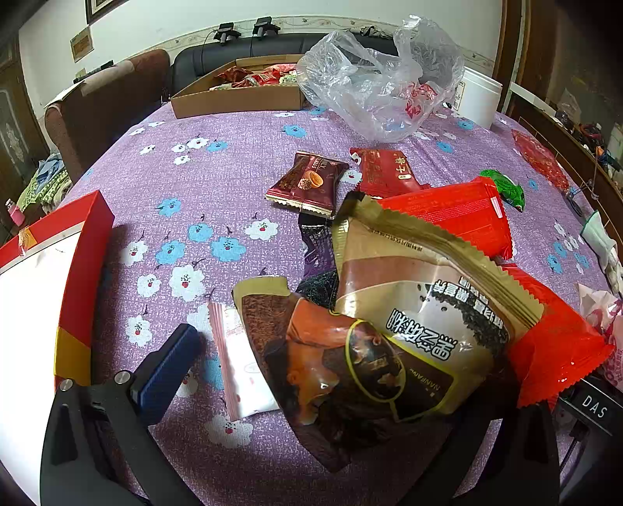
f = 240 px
(1) Does this frame include the cardboard box?
Solution: Yep.
(2) Depth of the surface at [120, 380] from the viewer?
Solution: 5.9 cm.
(3) Estimate the true distance between the surface at [139, 144] and the brown packet near [421, 334]. Don't guess: give not visible if it isn't shown.
Solution: 34.3 cm.
